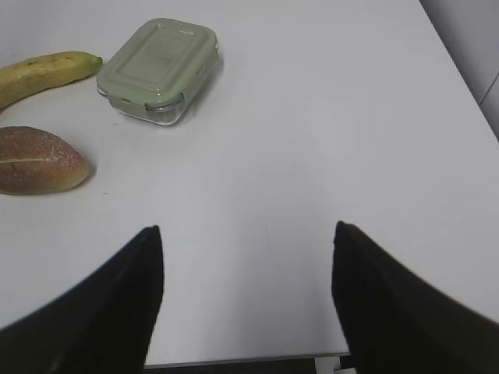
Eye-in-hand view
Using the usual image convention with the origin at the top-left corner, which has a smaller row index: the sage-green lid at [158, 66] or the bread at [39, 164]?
the sage-green lid

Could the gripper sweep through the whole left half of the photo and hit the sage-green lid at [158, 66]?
yes

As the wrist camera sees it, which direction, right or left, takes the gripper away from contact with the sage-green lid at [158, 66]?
right

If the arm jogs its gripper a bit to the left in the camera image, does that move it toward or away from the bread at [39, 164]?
toward

